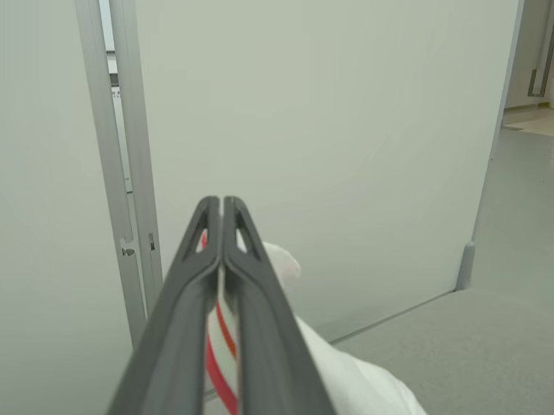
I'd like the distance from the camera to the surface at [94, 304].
roughly 0.594 metres
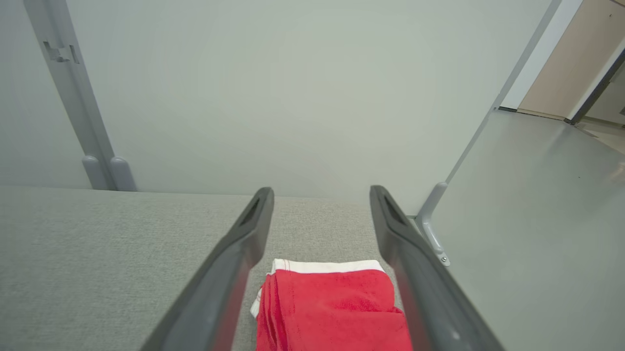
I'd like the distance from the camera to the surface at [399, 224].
roughly 0.087 metres
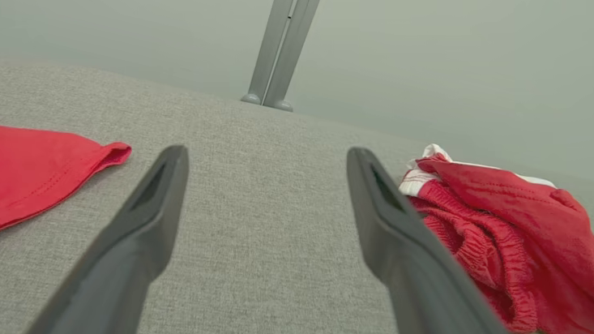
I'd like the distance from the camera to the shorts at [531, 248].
roughly 0.278 metres
